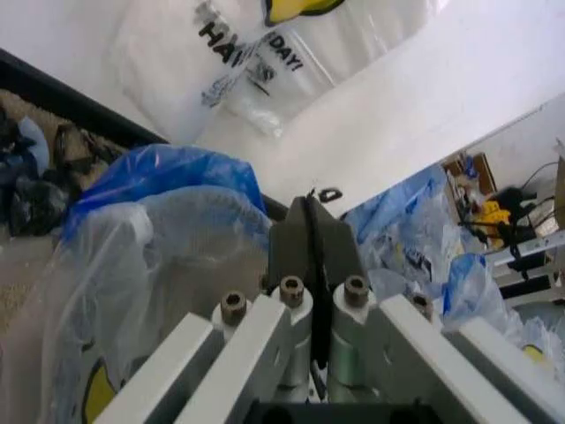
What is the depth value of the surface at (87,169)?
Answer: roughly 16.7 inches
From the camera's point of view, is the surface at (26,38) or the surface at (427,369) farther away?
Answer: the surface at (26,38)
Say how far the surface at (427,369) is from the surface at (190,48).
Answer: roughly 10.5 inches
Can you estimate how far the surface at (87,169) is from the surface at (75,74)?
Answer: roughly 4.0 inches
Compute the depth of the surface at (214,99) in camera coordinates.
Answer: roughly 11.0 inches
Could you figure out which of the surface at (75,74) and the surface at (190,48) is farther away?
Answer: the surface at (75,74)
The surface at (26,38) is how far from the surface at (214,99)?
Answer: roughly 10.2 inches
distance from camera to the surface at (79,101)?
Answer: roughly 15.8 inches
